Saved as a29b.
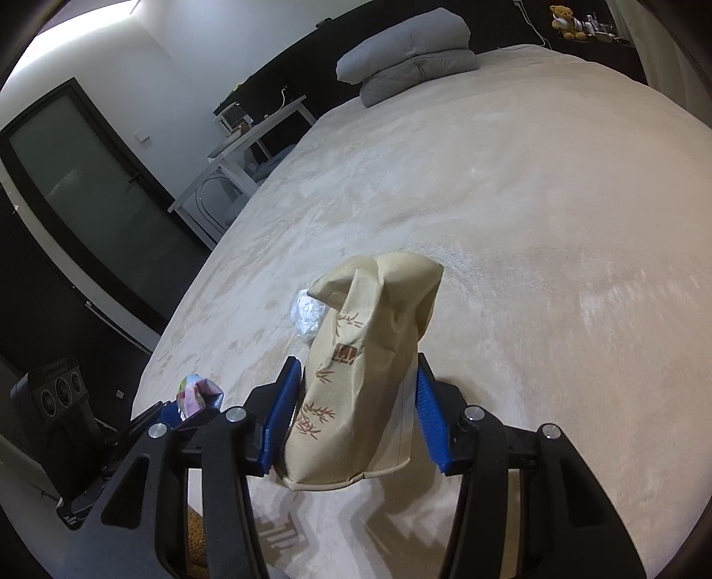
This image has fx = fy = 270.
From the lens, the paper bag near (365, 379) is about 8.0cm away.
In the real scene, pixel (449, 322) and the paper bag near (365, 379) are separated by 16.5cm, point to point.
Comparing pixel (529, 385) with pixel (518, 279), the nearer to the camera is pixel (529, 385).
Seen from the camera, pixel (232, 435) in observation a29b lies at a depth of 6.6cm.
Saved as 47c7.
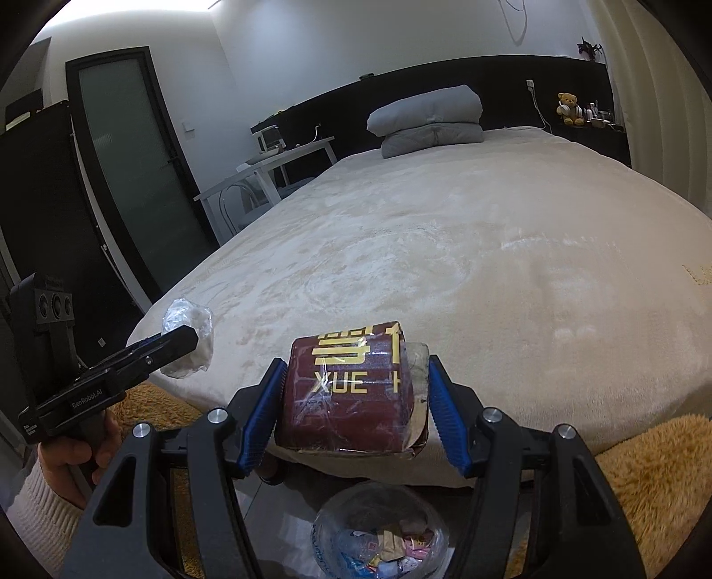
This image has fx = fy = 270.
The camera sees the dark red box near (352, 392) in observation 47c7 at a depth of 9.9cm.
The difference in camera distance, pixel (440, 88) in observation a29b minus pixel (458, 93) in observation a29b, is 13.3cm.
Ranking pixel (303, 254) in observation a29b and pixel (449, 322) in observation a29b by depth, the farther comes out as pixel (303, 254) in observation a29b.
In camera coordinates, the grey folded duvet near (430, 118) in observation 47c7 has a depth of 124.8cm.
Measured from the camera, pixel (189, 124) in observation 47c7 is 139.7cm away.
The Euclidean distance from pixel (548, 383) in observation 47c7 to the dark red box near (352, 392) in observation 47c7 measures 19.8cm.
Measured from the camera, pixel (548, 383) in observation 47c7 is 18.6cm away.
